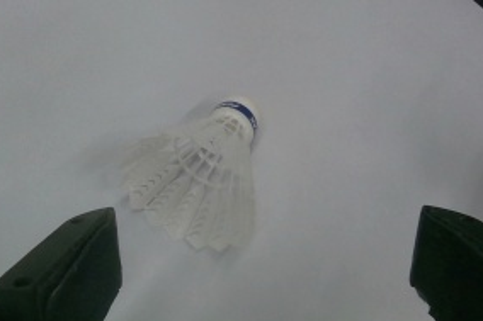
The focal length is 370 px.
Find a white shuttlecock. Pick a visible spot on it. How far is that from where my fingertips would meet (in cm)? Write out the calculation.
Where the fingertips would meet: at (261, 228), depth ≈ 11.4 cm
White shuttlecock: at (204, 175), depth ≈ 19.9 cm
Ahead = object depth − fingertip depth = 19.9 − 11.4 = 8.5 cm
Right of the fingertips ≈ -2.3 cm
Down from the fingertips ≈ -2.3 cm
Straight-line distance = √(ahead² + right² + down²) = √(8.5² + (-2.3)² + (-2.3)²) = 9.1 cm
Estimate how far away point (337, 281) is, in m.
0.201
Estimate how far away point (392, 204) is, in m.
0.229
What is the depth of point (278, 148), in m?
0.219
